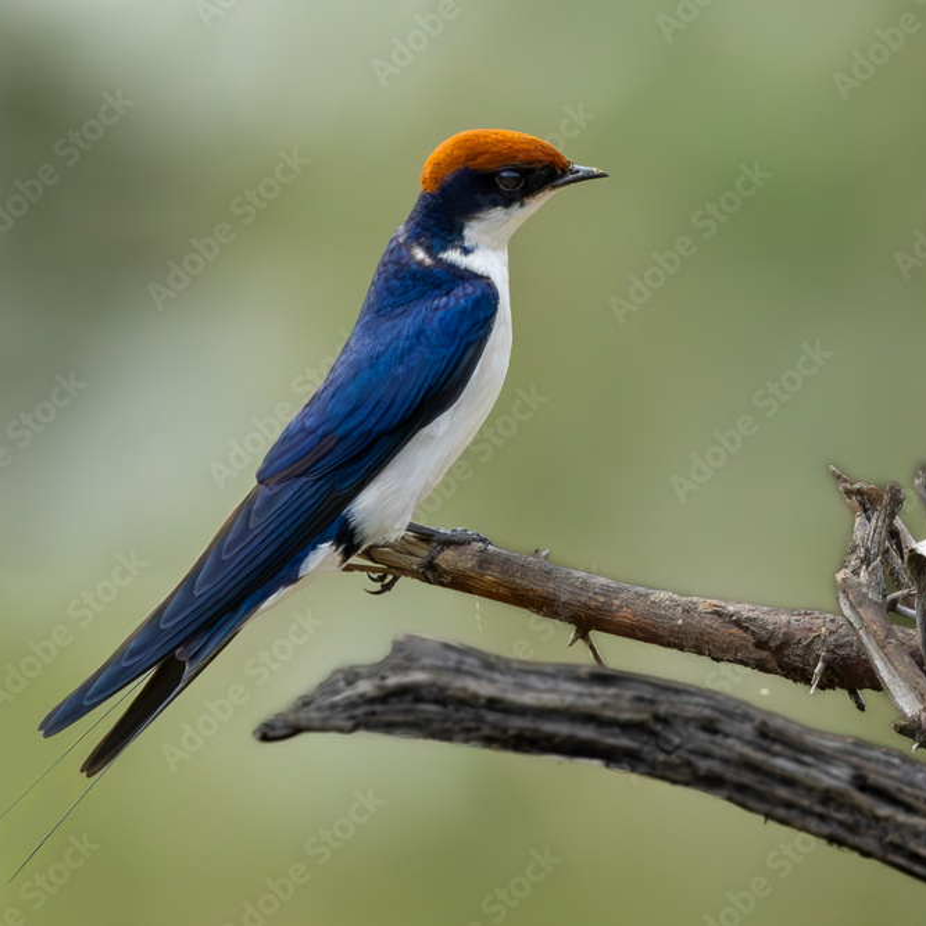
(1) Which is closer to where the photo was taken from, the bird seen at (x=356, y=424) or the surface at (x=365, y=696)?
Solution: The surface at (x=365, y=696) is closer to the camera.
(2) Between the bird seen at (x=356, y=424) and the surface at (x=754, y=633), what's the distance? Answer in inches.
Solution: The distance is about 3.1 inches.
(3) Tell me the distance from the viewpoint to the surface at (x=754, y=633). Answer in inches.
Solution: Looks like 11.3 inches.
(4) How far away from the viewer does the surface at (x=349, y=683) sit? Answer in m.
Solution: 0.213 metres from the camera.
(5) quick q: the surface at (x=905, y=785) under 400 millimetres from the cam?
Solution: yep
